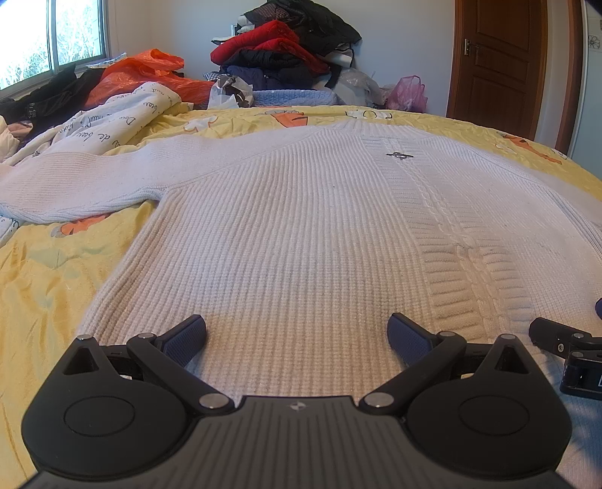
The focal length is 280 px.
Give the depth of point (526, 300) relative to the camera.

Looks like 14.2 cm.

Give the depth of point (141, 83) relative to the camera.

Looks like 61.4 cm.

Give the depth of point (405, 360) relative to the camera.

Looks like 11.4 cm.

